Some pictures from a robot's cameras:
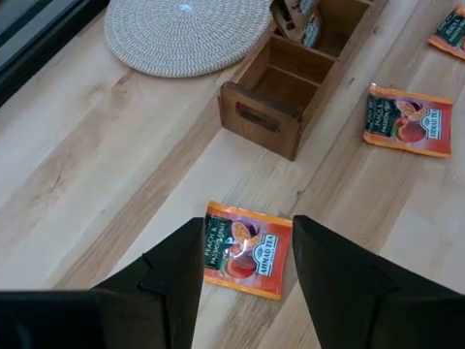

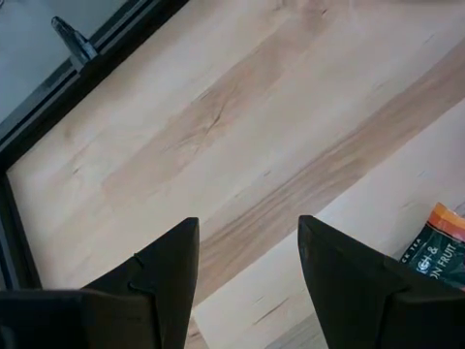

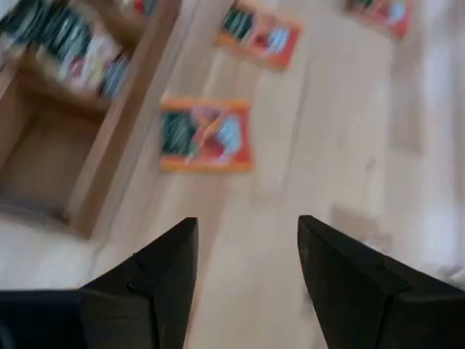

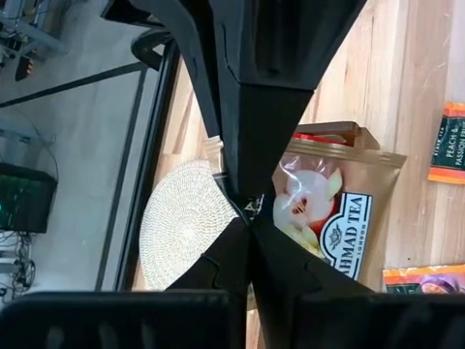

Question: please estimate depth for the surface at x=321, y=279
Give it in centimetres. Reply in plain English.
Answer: 6.3 cm.

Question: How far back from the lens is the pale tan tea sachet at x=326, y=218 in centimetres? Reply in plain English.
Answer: It's roughly 12.1 cm from the lens.

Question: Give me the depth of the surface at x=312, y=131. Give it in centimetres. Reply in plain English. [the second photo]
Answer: 21.1 cm from the camera.

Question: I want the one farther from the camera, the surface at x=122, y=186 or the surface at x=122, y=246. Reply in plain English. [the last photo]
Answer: The farther one is the surface at x=122, y=186.

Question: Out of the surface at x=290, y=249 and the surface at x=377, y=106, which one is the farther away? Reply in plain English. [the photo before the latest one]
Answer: My answer is the surface at x=377, y=106.

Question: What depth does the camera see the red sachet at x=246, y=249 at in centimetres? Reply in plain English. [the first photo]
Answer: The camera is 25.4 cm from the red sachet at x=246, y=249.

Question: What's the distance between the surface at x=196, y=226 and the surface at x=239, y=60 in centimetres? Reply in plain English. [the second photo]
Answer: Straight line: 18.4 cm.

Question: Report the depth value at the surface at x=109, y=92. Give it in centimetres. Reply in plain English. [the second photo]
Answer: Depth: 28.8 cm.

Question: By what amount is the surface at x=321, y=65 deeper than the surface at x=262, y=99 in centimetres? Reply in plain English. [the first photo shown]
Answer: I'd say 3.8 cm.

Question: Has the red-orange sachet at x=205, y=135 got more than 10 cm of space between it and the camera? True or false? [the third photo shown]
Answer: True.

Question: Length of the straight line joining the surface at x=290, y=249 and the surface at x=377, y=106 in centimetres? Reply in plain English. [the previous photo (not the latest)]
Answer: That's roughly 17.7 cm.

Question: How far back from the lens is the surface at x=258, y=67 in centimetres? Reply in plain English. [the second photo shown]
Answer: Roughly 24.1 cm from the viewpoint.

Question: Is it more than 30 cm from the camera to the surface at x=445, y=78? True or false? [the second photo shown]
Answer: False.

